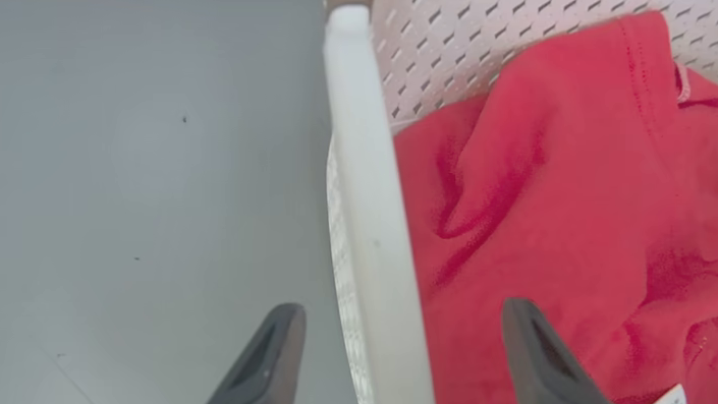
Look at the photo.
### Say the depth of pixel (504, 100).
0.182 m.

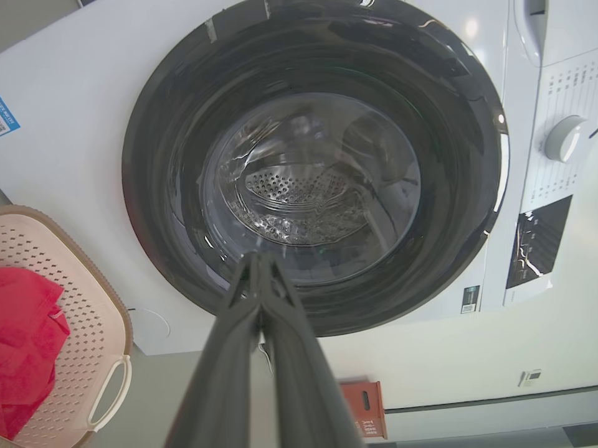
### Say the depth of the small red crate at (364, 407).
1.274 m.

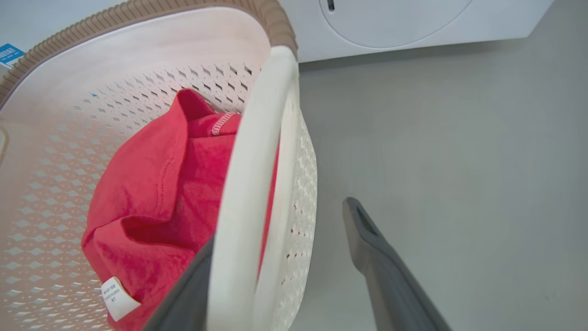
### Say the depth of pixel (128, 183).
0.165 m.

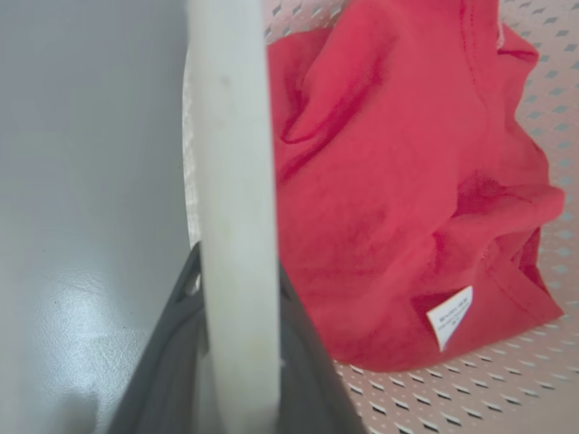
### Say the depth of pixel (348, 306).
0.165 m.

